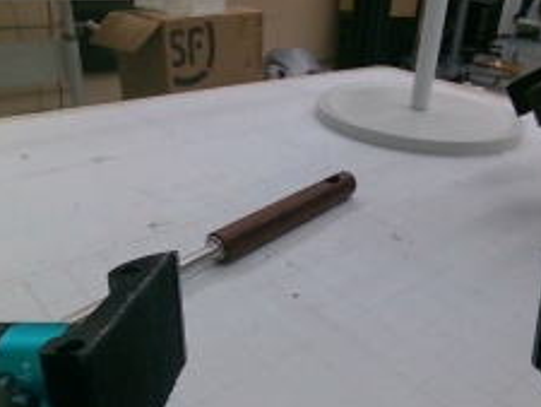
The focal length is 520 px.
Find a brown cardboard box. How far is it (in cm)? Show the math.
Position in the image: (198, 44)
Opposite edges: (116, 54), (263, 54)
Apparent span = 263 − 116 = 147 px
Physical span ≈ 56.0 cm
Depth = focal length × physical span ÷ apparent span = 520 × 56.0 ÷ 147 = 198.1 cm
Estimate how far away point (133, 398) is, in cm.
8.2
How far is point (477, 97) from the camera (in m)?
0.64
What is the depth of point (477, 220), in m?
0.35
